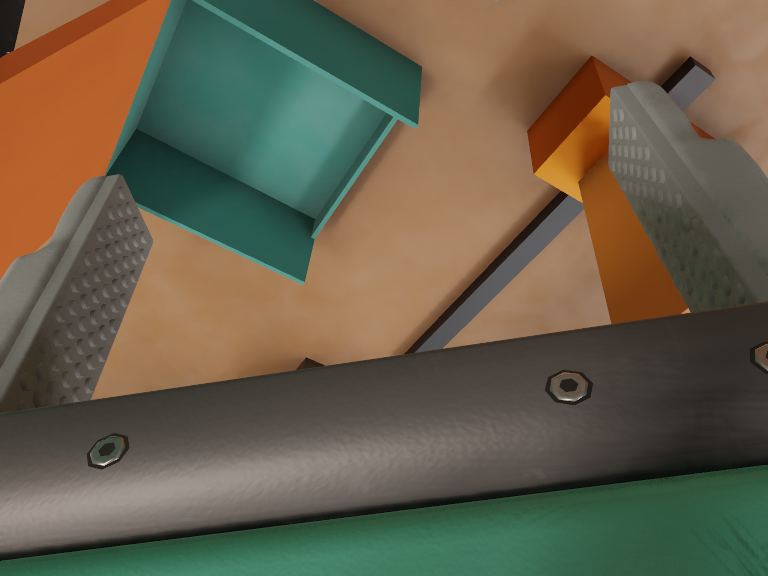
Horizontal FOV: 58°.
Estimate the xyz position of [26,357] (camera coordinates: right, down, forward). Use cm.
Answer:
(-5.9, 1.1, 11.5)

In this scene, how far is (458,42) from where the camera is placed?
1.349 ft

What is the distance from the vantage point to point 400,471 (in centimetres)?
6.8

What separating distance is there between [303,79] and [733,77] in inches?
10.14

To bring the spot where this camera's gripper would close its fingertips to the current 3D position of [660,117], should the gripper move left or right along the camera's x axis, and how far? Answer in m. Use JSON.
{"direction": "right", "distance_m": 0.058}

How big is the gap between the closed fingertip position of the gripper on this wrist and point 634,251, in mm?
212

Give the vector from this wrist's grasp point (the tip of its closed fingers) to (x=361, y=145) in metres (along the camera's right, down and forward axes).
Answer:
(-0.011, -0.066, 0.296)

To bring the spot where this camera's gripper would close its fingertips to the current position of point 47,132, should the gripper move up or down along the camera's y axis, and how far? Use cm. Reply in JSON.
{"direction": "up", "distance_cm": 3.7}

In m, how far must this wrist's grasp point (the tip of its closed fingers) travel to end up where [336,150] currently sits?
0.308

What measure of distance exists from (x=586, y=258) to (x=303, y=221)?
0.209m

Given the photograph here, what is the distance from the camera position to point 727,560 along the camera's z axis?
5.5 cm

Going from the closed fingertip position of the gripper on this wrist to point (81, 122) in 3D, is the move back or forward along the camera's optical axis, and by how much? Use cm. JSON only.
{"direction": "forward", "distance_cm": 15.6}

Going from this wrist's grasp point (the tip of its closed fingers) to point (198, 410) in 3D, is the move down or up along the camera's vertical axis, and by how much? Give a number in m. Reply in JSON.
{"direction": "down", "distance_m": 0.042}

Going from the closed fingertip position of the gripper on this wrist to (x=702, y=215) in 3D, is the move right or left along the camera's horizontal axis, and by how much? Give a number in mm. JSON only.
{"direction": "right", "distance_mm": 55}

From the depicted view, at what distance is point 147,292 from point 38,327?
0.471 meters

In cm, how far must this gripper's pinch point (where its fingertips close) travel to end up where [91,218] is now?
6.1

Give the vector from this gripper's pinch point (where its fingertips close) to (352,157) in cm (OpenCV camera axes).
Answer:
(-1.7, -5.9, 30.3)

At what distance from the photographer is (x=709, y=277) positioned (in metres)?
0.109

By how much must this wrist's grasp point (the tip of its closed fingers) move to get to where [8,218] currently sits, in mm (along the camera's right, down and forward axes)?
(-160, -3, 142)

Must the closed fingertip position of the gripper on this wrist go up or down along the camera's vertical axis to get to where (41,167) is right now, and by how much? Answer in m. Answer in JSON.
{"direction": "up", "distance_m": 0.025}
